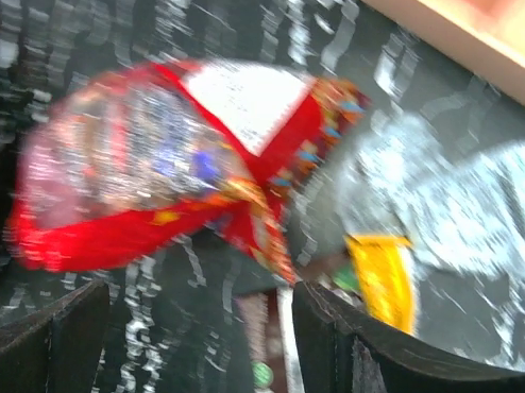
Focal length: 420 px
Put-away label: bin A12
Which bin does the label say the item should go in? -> The label says it should go in bin A12.
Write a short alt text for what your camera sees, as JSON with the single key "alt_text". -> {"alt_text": "A blurry view of a red and clear plastic packet and other wrappers on a dark, speckled surface, with black gripper fingers at the bottom edge."}
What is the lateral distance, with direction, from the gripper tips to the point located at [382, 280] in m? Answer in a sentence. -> The horizontal offset in the image from the tool tip to the point located at [382, 280] is 0.107m to the right.
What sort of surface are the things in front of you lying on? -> They are lying on a dark surface with pale, pinkish speckles and streaks across it.
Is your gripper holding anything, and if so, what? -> Nothing that can be seen
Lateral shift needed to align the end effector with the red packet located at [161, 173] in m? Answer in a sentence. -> The arm's lateral step to align the jaws with the red packet located at [161, 173] is 0.025m to the left.
